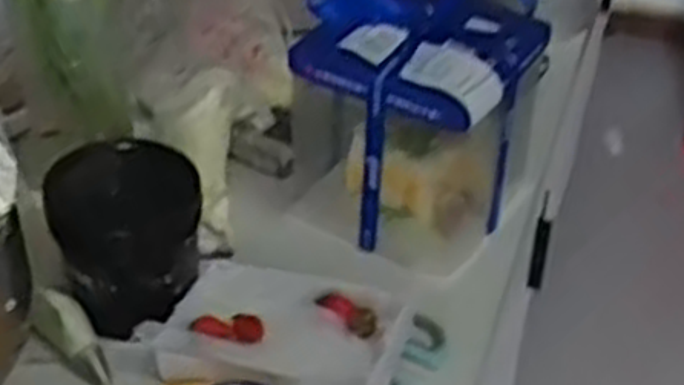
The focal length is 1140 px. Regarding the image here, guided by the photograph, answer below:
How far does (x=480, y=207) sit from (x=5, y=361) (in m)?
0.466

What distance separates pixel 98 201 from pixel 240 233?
220mm

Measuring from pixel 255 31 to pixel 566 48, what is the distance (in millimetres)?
367

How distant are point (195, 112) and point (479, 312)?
0.349 metres

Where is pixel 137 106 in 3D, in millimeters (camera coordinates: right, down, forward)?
(-217, -91, 1230)

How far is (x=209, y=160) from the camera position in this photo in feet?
3.821

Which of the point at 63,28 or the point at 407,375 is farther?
the point at 63,28

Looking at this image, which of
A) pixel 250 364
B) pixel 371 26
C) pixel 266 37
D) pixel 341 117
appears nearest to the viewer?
pixel 250 364

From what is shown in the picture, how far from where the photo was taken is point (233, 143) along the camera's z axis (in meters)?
1.219

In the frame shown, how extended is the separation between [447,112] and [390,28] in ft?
0.400

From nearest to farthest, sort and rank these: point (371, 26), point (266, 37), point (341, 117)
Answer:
1. point (371, 26)
2. point (341, 117)
3. point (266, 37)

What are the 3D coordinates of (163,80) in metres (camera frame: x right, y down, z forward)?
(-0.190, -0.119, 1.232)

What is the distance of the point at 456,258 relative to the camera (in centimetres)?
110.4

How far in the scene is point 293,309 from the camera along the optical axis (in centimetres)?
98.5

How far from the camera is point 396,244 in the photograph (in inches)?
43.73

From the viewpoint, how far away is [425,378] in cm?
98.4

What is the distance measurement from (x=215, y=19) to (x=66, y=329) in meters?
0.527

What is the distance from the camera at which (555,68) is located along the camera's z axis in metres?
1.351

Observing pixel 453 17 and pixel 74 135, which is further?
pixel 74 135

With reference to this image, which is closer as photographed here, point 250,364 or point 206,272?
point 250,364

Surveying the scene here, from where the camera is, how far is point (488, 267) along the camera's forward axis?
113.3 cm

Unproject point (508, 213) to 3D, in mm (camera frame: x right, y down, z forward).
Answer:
(169, 22, 1160)

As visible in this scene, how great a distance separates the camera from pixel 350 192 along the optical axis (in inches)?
44.62
